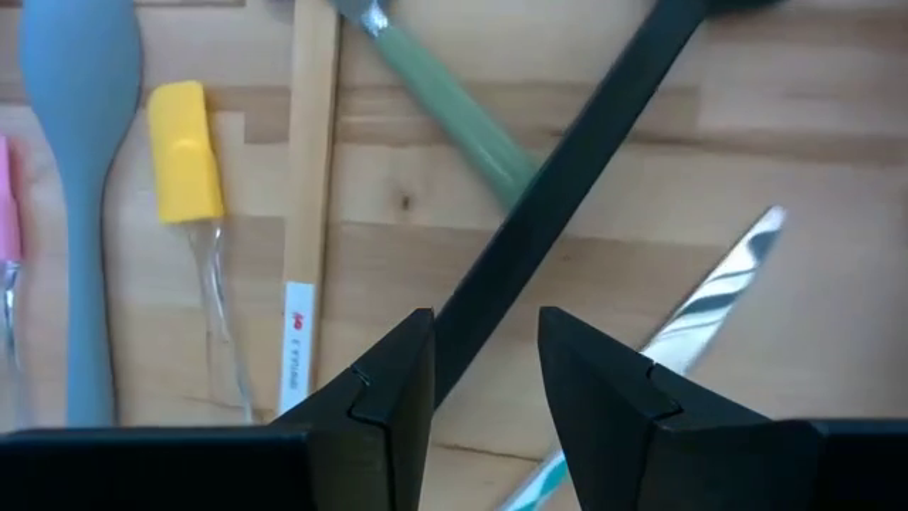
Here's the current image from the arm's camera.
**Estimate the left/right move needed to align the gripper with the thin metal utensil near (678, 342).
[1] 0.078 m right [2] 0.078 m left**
[1] 0.078 m right

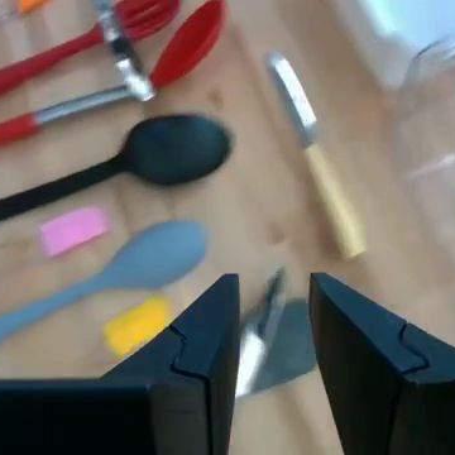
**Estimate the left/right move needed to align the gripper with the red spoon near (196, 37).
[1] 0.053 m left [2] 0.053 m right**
[1] 0.053 m left

